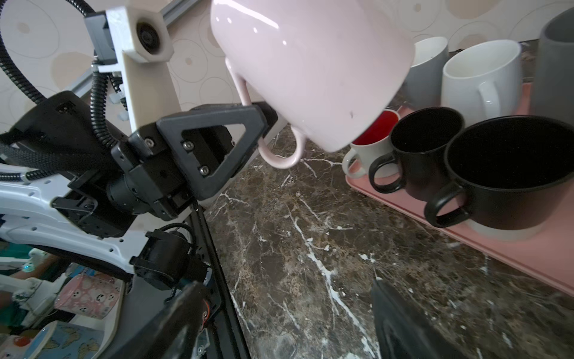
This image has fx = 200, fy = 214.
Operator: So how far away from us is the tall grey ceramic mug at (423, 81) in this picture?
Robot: about 349 mm
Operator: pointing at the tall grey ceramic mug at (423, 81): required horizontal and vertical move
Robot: right 242 mm, up 70 mm
